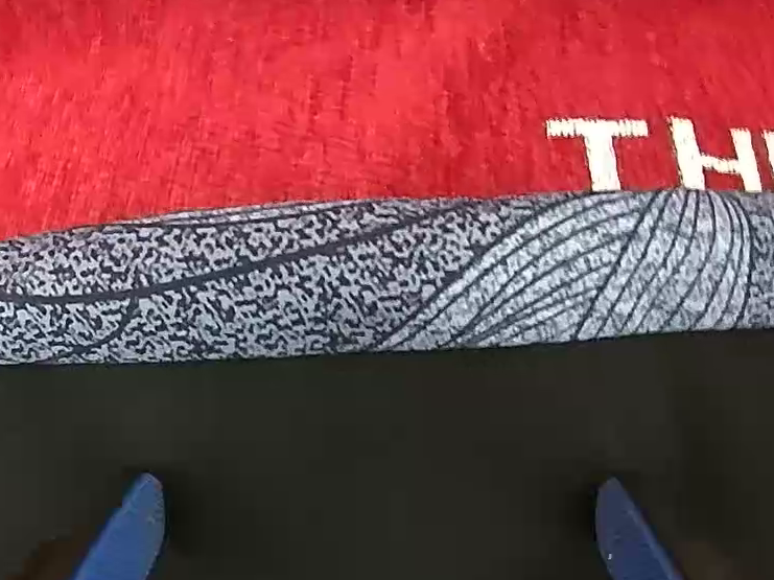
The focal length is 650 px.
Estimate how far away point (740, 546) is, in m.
0.113
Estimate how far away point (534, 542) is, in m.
0.116
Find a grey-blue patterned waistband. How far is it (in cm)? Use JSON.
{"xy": [595, 264], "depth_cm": 12.5}
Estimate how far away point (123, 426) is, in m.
0.125
